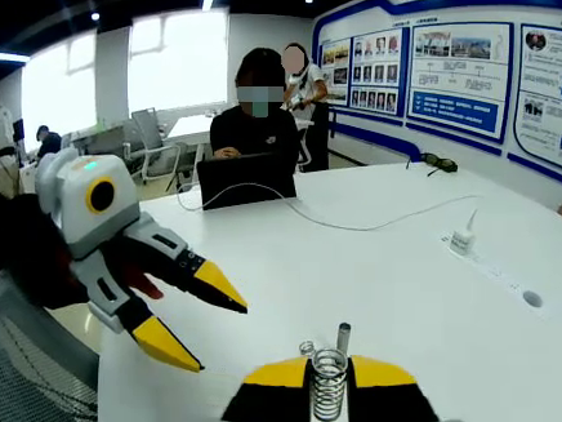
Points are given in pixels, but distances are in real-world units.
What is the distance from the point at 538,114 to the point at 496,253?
1.82 meters

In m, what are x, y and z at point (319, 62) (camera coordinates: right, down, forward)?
(0.562, -2.628, 4.257)

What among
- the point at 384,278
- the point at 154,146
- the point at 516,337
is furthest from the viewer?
the point at 154,146

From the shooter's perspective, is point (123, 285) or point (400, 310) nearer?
point (123, 285)

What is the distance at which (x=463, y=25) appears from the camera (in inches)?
62.81

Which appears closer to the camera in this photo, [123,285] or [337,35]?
[123,285]

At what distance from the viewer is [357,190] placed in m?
0.69

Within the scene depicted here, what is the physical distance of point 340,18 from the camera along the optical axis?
3371 mm

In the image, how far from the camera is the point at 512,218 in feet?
1.70

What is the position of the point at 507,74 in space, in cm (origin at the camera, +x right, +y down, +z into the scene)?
(167.9, -114.2, 136.4)

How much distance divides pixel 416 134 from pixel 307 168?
123.7 cm

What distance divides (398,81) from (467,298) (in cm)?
299.0

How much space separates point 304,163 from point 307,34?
11.153 ft

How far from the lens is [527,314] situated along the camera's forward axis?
245 mm

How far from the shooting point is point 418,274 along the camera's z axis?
0.36 metres

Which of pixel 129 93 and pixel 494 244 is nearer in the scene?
pixel 494 244

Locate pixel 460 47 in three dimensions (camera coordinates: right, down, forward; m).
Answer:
(1.508, -1.536, 1.711)

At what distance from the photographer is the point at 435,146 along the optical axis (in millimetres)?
2343

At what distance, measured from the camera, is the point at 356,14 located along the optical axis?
3.01 metres

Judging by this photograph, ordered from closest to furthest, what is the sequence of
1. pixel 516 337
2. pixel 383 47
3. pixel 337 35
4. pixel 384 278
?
1. pixel 516 337
2. pixel 384 278
3. pixel 383 47
4. pixel 337 35

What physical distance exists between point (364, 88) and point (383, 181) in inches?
118.85

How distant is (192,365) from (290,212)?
46.0cm

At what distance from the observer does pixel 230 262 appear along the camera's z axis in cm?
42.7
